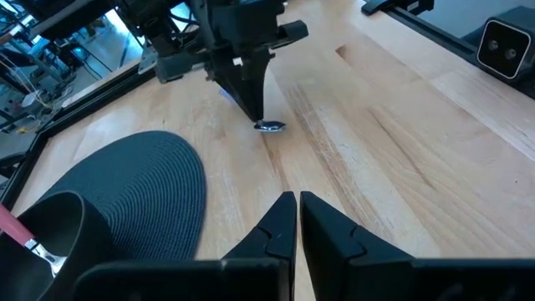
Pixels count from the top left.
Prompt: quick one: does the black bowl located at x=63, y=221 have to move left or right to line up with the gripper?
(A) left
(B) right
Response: B

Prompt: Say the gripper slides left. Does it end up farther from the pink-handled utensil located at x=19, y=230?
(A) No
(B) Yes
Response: A

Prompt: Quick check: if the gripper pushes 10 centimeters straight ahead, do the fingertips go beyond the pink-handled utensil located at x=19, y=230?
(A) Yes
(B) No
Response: B

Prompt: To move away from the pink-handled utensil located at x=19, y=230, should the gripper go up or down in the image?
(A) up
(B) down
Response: A

